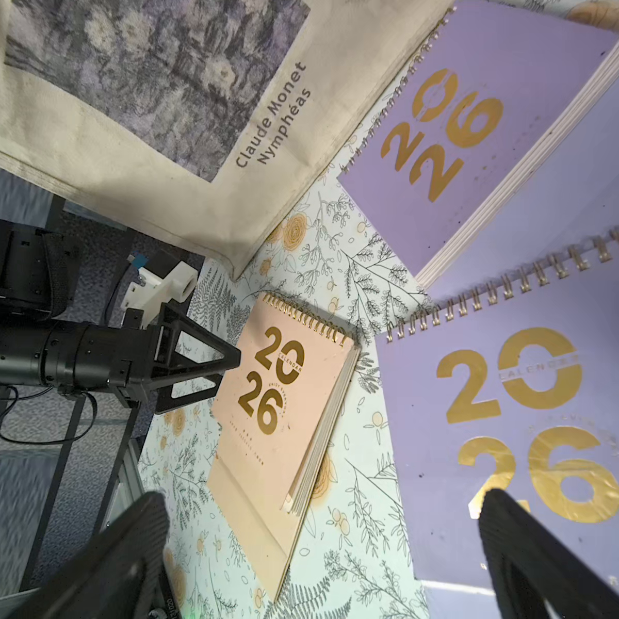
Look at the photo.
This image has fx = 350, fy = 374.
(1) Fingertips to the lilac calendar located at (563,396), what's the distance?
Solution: 14.3 cm
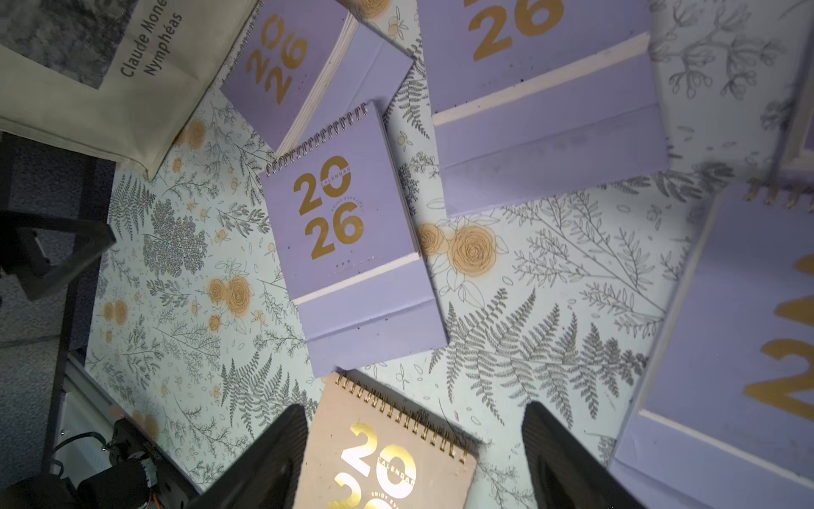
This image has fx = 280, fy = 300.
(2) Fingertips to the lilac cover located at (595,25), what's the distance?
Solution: 25.4 cm
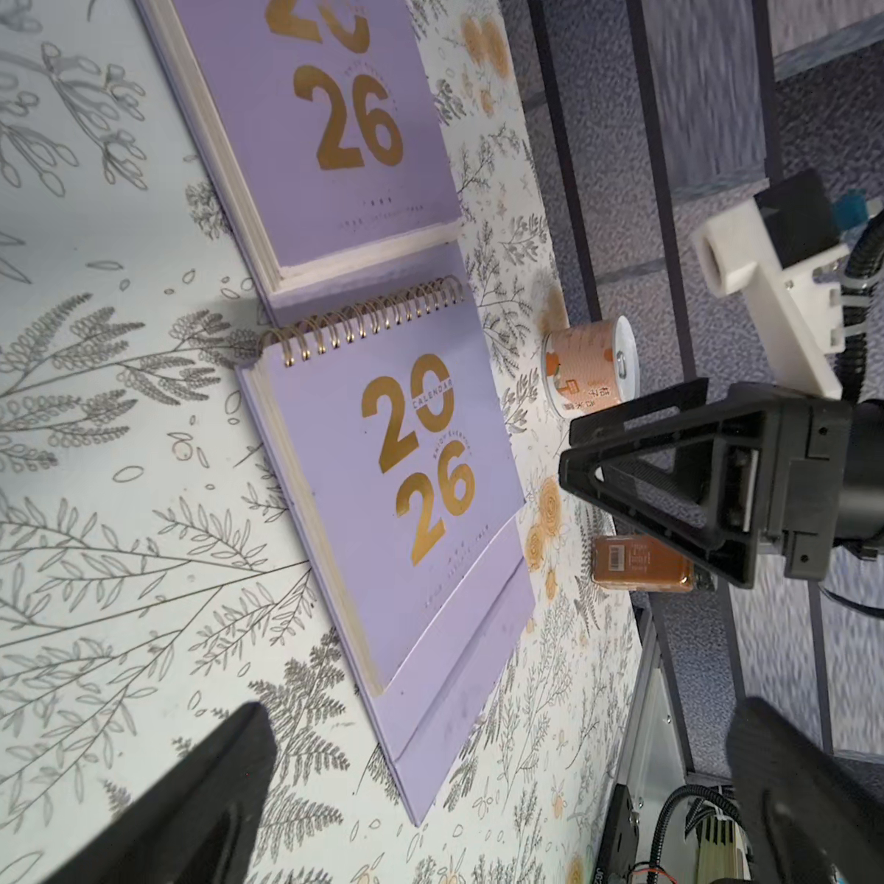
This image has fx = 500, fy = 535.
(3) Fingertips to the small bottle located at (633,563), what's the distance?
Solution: 38.1 cm
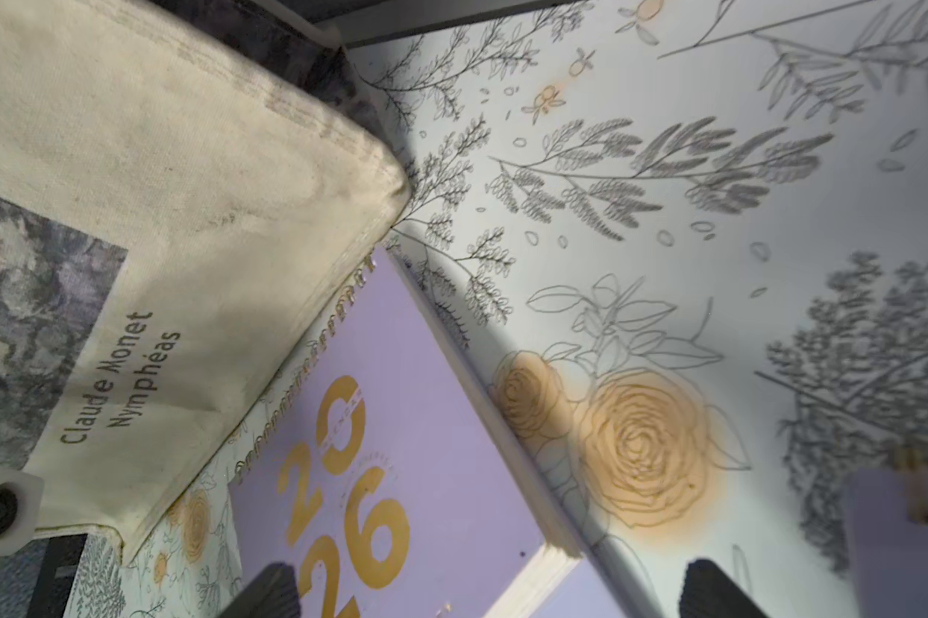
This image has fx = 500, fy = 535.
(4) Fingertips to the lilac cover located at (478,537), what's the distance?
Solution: 5.3 cm
